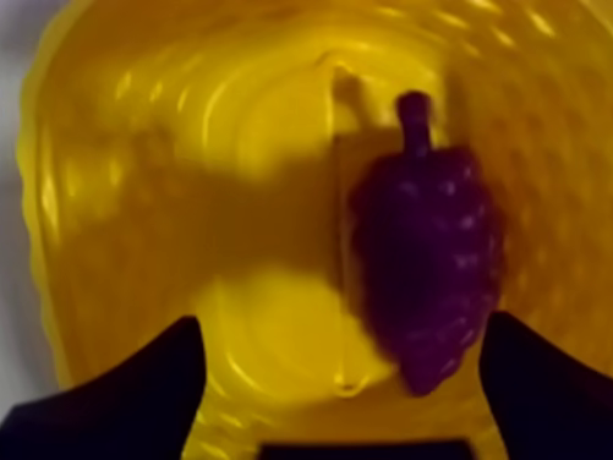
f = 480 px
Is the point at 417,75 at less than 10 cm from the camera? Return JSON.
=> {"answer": false}
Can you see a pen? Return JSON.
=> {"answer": false}
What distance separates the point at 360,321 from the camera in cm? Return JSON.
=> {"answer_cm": 24.1}
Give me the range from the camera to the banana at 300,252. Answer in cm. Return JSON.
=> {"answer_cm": null}
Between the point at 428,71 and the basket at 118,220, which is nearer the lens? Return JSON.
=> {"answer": "basket at 118,220"}
